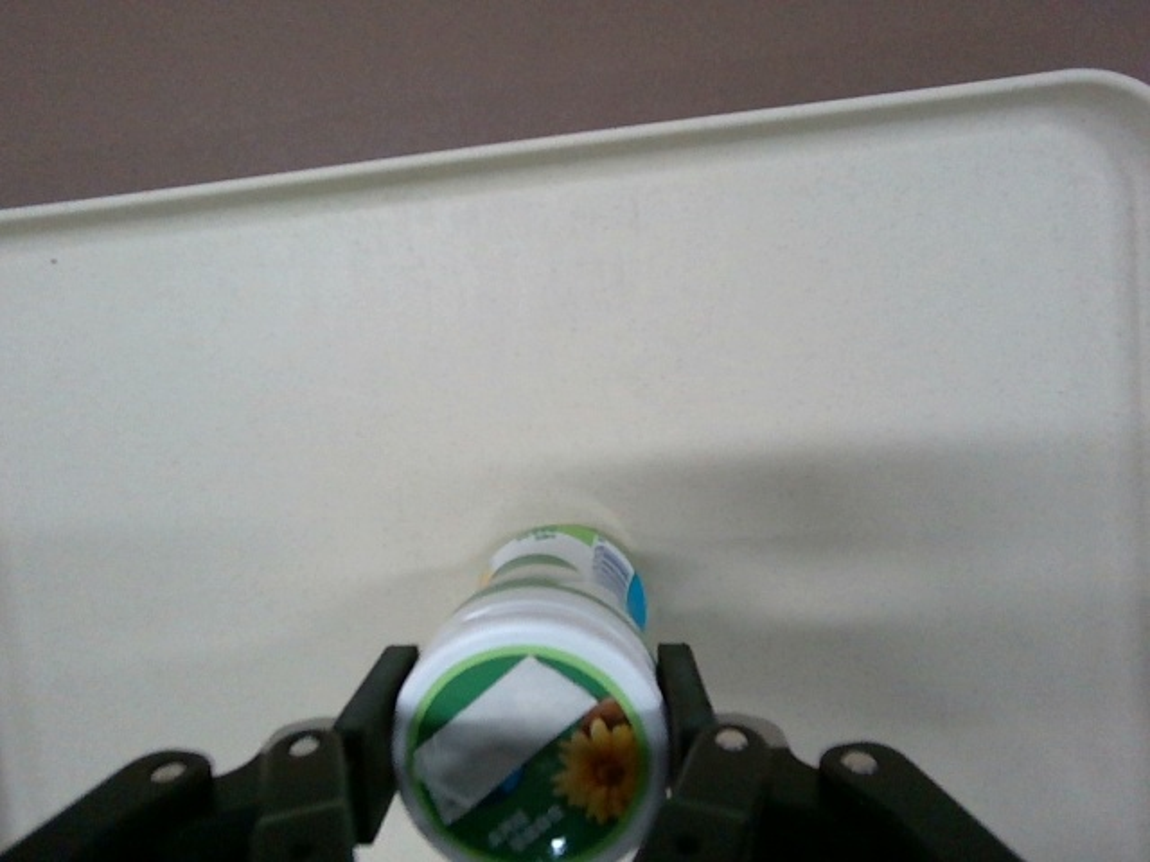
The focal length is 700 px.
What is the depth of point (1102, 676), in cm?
20.5
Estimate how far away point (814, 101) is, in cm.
19.9
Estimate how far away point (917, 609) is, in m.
0.208
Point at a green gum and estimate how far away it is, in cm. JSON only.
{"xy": [534, 721], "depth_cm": 12.8}
